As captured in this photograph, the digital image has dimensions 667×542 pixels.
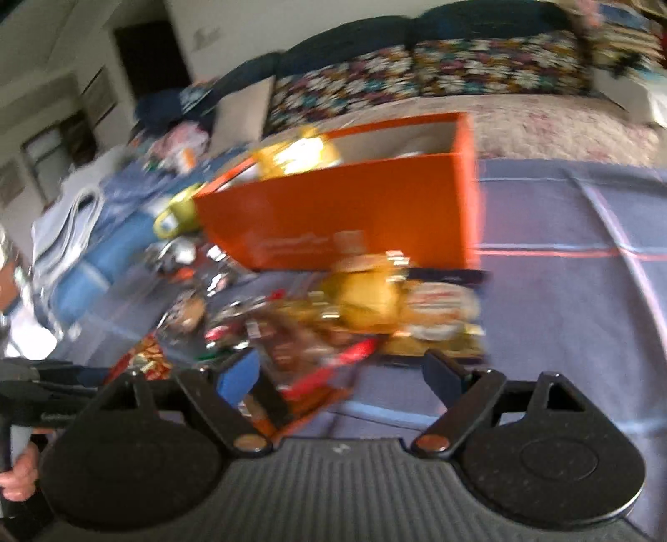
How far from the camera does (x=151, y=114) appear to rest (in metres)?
1.362

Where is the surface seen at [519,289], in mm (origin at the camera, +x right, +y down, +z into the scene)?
(136, 9, 215)

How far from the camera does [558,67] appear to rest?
0.777 m

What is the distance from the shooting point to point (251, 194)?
27.4cm

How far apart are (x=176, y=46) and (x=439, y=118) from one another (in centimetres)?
268.4

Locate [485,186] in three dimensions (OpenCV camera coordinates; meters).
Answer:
(0.181, -0.117, 0.359)

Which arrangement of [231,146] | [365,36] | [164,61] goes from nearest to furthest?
[365,36], [231,146], [164,61]

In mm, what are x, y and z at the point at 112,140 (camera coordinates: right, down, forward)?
(-2778, -1641, 2685)

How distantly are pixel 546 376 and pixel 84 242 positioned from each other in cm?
122.0

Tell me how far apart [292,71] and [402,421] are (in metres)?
1.687

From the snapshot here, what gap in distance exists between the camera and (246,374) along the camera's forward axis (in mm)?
116

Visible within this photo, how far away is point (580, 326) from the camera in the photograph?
0.168 m

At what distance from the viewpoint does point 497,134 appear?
666 mm

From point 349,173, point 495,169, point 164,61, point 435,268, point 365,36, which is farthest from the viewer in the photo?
point 164,61

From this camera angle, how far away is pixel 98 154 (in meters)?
2.929

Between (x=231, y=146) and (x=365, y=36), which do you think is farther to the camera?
(x=231, y=146)

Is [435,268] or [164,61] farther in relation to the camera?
[164,61]

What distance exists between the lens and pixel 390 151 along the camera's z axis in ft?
1.192

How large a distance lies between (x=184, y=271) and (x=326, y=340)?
16.4cm

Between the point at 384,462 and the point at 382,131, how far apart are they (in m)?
0.373

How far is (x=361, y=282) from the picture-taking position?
199 millimetres

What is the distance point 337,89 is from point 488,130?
828 millimetres

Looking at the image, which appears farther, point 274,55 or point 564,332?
point 274,55
